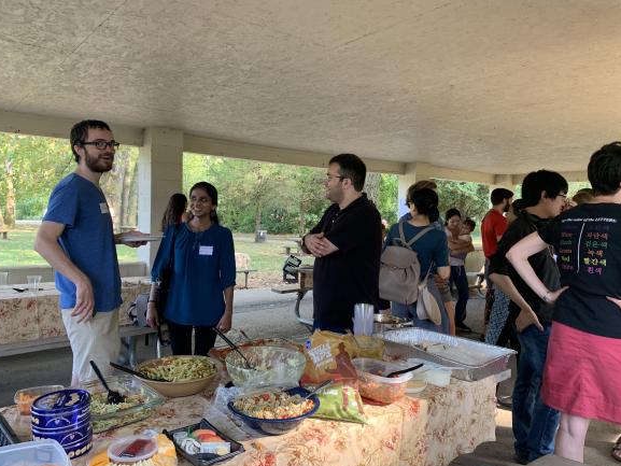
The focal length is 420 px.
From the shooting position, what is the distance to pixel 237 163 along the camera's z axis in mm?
19850

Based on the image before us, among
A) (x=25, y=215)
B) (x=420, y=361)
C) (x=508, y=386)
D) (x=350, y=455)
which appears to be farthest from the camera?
(x=25, y=215)

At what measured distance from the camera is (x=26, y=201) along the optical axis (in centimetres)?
1403

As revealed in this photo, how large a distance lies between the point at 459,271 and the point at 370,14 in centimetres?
400

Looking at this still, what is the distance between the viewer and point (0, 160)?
12.3 m

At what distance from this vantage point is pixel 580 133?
18.9ft

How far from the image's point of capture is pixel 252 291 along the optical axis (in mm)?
8299

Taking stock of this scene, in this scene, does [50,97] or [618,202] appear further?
[50,97]

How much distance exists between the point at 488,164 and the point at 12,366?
900 centimetres

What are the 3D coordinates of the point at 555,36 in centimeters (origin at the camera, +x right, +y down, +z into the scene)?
(147, -118, 255)

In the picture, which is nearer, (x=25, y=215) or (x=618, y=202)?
(x=618, y=202)

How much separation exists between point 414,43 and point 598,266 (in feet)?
6.05

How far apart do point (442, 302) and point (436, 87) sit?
6.31 feet

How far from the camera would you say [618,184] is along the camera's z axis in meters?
1.61

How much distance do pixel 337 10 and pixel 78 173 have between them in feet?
5.18

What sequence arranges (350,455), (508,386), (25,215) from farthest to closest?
(25,215)
(508,386)
(350,455)

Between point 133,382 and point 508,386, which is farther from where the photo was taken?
point 508,386

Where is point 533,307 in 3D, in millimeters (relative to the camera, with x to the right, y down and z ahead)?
(1148, 383, 2184)

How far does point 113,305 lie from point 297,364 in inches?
37.1

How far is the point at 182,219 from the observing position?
3324 mm

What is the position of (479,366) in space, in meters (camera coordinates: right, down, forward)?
(0.61, 0.48, 1.53)

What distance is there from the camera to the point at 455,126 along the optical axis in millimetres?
5466

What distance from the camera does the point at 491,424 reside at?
1.68 meters
